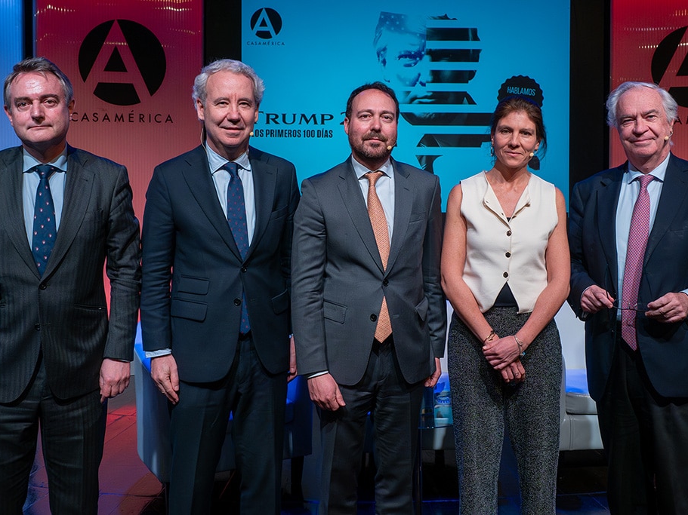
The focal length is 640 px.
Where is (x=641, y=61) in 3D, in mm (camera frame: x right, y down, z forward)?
(2685, -1772, 5830)

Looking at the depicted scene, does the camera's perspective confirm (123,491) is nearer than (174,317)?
No

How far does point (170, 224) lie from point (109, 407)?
332 cm

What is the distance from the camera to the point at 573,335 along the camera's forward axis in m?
4.00

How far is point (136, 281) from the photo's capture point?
7.27ft

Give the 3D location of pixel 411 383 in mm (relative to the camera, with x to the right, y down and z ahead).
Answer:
(232, 436, 2226)

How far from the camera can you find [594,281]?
2442 millimetres

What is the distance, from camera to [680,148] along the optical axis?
591 centimetres

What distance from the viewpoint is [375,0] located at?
5.63 m

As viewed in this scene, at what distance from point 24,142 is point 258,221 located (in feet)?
2.62

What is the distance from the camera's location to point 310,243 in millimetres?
2226

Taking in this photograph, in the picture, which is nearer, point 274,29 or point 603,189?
point 603,189

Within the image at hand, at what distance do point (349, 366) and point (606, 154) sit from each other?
14.9 feet

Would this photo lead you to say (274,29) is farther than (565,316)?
Yes

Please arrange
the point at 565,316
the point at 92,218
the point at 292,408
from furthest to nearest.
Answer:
the point at 565,316, the point at 292,408, the point at 92,218

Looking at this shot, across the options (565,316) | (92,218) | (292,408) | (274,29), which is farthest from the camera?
(274,29)

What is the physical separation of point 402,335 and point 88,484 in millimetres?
1151

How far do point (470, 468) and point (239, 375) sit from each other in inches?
34.3

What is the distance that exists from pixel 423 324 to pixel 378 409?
34 cm

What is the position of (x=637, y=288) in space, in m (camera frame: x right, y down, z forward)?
(1.05, 0.11, 2.32)

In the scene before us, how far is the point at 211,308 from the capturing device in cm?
220

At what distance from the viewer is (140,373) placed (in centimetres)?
304

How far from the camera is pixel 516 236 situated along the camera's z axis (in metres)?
2.25
